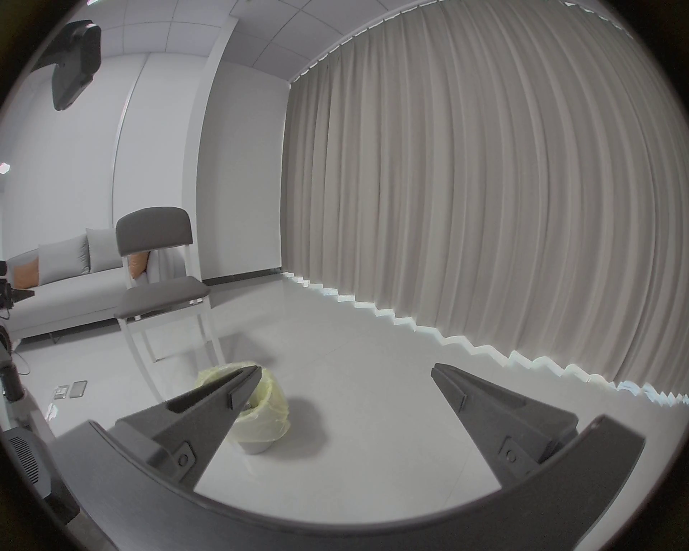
Determine whether pixel (253, 184) is located at a distance greater than 4 meters from the camera. (Y/N) -> N
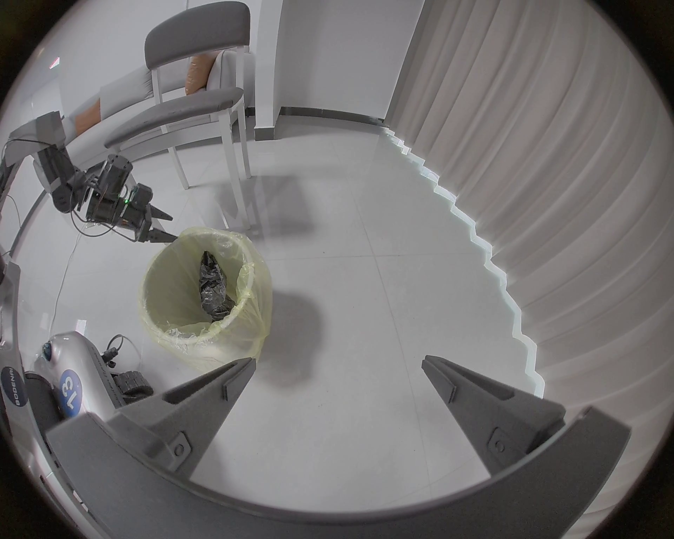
Determine whether pixel (399, 320) is located at a distance greater than 1 meter from the camera. (Y/N) -> N
